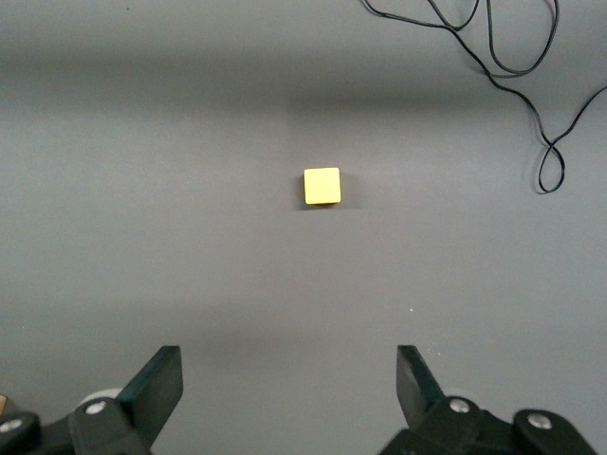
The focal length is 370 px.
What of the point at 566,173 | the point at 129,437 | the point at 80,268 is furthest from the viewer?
the point at 80,268

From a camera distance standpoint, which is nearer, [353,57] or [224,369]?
[353,57]

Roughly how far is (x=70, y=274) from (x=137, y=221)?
0.485ft

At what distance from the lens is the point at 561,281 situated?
0.578 meters

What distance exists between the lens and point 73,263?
0.605 m

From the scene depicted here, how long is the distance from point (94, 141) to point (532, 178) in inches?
27.57

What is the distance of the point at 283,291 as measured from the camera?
1.953ft

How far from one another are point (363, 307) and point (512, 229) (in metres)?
0.265

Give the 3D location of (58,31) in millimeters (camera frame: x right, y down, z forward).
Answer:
(-396, -316, 582)

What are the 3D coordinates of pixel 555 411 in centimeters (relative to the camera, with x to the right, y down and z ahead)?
(40.6, 29.8, 59.2)

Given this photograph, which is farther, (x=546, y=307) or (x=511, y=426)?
(x=546, y=307)

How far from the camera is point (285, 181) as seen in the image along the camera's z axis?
1.913 feet

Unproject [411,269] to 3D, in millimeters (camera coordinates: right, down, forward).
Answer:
(168, 65, 585)

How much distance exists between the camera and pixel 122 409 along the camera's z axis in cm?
11.0

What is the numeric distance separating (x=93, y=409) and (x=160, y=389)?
29mm

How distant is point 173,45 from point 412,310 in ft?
1.865

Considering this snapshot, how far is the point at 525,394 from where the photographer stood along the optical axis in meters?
0.592

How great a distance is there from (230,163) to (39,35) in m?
0.370

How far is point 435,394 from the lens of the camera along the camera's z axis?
114mm

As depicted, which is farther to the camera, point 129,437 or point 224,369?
point 224,369

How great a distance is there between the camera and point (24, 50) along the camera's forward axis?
58.6 centimetres

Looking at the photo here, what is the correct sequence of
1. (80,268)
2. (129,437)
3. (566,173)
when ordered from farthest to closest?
(80,268)
(566,173)
(129,437)

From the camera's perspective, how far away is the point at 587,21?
1.811 feet
